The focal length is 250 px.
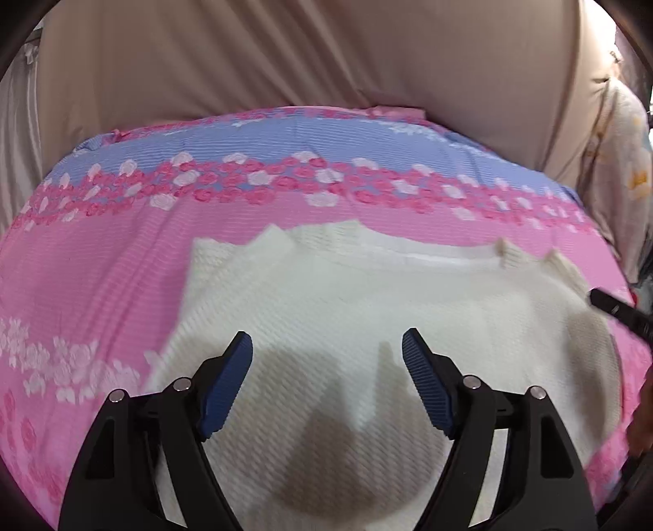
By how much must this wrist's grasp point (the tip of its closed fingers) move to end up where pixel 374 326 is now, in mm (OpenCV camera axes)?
(28, 0, 7)

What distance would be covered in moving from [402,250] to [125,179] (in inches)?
14.82

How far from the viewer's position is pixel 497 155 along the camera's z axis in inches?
18.50

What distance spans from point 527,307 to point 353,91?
0.533 metres

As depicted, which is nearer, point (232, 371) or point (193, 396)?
point (193, 396)

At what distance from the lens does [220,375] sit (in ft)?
0.245

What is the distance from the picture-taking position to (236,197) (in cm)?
25.1

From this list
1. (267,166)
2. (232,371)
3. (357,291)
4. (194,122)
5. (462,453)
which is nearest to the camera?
(462,453)

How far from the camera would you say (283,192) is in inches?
10.38

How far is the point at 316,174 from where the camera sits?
29.7 centimetres

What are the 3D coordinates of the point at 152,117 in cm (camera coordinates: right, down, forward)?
(-42.3, -36.2, 42.5)

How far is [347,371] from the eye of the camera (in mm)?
117

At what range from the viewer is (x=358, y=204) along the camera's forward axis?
264 millimetres

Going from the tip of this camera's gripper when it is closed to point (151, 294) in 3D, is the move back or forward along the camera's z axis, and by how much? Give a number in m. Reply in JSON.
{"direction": "forward", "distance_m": 0.029}

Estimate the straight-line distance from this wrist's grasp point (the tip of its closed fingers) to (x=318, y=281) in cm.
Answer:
3.7

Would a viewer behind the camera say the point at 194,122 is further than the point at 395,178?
Yes

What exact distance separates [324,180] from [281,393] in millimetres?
246

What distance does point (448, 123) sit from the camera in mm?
490

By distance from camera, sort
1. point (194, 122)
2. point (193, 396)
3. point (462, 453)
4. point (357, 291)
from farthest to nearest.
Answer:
point (194, 122) → point (357, 291) → point (193, 396) → point (462, 453)

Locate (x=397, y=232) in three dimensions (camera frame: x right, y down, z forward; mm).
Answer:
(73, -32, 241)

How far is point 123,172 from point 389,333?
0.408 m

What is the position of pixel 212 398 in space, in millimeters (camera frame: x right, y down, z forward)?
(-36, 43, 65)

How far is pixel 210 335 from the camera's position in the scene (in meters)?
0.115

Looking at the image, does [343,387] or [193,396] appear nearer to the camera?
[193,396]

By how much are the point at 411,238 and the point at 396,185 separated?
100mm

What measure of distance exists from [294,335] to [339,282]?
1.96 inches

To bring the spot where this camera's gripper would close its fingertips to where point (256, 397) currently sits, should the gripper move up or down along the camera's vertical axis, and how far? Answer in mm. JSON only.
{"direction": "down", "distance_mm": 28}
